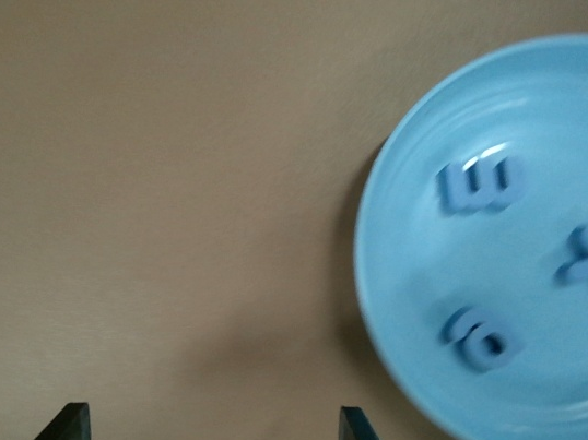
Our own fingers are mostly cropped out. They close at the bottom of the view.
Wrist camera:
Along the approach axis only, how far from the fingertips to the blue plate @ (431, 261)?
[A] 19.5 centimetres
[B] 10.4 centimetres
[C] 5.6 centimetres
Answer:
C
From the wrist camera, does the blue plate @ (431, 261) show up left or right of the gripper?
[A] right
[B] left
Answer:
A
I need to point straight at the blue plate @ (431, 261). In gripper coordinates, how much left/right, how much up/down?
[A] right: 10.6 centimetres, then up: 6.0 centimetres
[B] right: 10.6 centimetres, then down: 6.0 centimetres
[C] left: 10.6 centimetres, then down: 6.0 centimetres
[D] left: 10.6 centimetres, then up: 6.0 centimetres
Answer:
A
